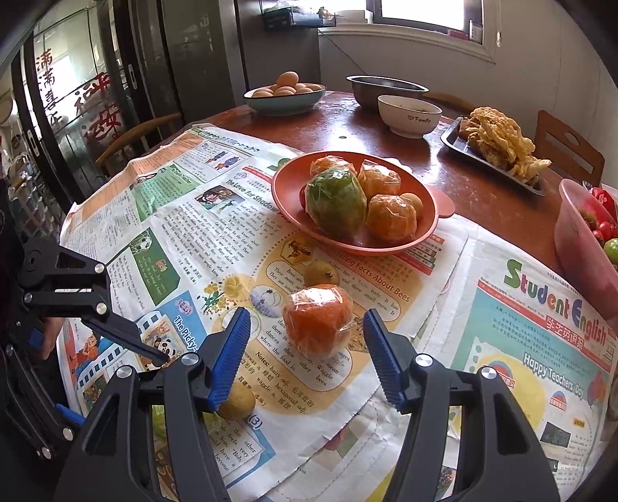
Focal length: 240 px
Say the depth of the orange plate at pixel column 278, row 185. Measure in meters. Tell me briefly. Looks like 0.215 meters.
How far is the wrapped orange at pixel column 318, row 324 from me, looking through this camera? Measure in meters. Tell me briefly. That's 0.115 meters.
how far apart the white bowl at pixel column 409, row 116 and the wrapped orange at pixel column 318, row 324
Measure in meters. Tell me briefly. Estimated: 0.339 meters.
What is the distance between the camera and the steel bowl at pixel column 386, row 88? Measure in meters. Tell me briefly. Roughly 0.357 meters.
